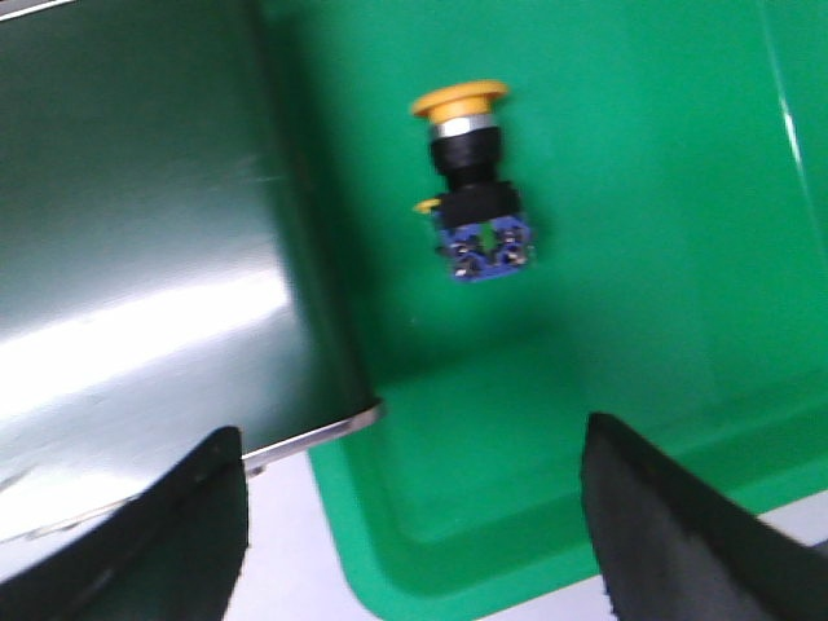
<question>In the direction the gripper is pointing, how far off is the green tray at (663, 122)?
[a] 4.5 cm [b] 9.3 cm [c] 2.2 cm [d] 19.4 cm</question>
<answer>[d]</answer>
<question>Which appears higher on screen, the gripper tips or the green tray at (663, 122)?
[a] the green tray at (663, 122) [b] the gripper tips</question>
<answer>[a]</answer>
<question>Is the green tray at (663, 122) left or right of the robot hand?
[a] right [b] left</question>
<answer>[a]</answer>
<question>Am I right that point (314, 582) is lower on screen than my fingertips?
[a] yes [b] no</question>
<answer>[a]</answer>
